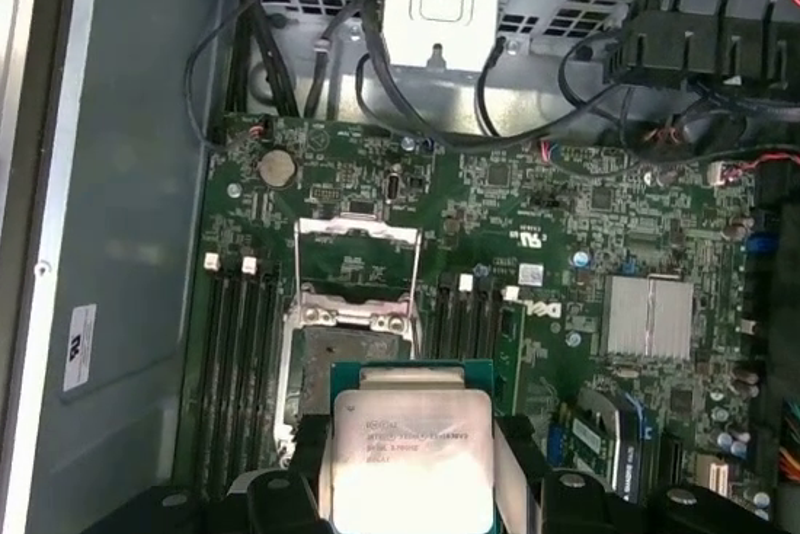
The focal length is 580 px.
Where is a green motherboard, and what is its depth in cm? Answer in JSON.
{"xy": [531, 249], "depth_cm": 31.9}
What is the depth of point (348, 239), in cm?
32.1
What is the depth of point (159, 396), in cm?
29.3
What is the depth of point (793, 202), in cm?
28.7
